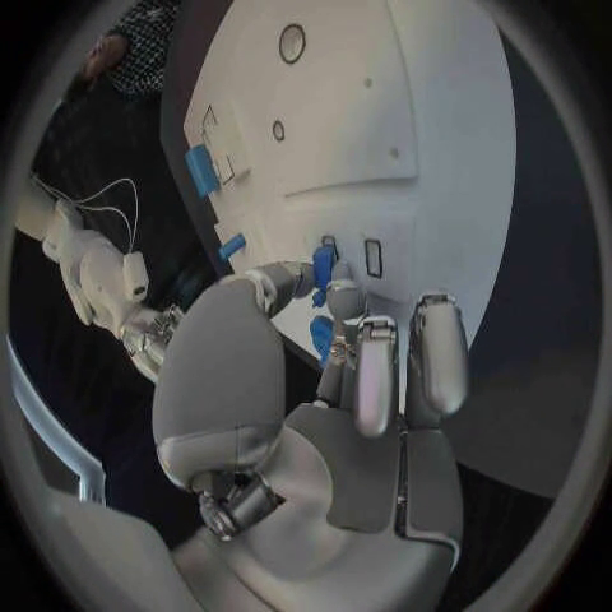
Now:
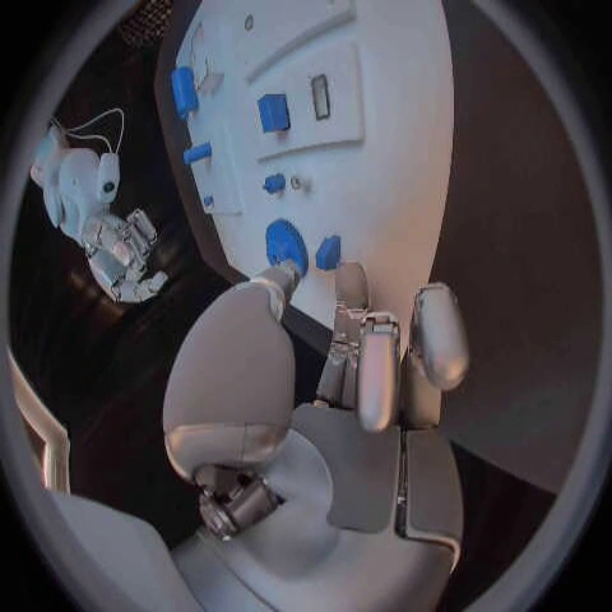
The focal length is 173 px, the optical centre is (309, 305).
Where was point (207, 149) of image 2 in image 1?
[241, 241]
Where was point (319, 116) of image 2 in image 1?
[371, 269]
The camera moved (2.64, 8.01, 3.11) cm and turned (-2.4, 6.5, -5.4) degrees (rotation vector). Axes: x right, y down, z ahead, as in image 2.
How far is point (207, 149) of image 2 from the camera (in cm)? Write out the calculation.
Same point in image 1: (241, 241)
Lens distortion: too large to triangulate
Depth by eye ≈ 17.5 cm
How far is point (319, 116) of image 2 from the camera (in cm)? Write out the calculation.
Same point in image 1: (371, 269)
Lens distortion: too large to triangulate
Depth by eye ≈ 9.0 cm
